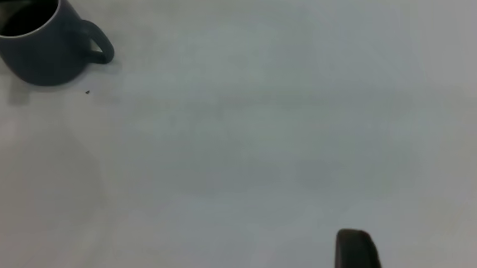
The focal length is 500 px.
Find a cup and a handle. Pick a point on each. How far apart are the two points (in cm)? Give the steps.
Cup: pixel (42, 40), depth ≈ 46.2 cm
Handle: pixel (90, 29), depth ≈ 49.7 cm
Offset in the image plane ≈ 3.6 cm
Depth offset = 49.7 − 46.2 = 3.5 cm
Straight-line distance = √(offset in the image plane² + depth offset²) = √(3.6² + 3.5²) = 5.0 cm
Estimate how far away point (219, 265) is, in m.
0.423
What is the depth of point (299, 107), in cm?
49.5
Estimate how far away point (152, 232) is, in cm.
43.9
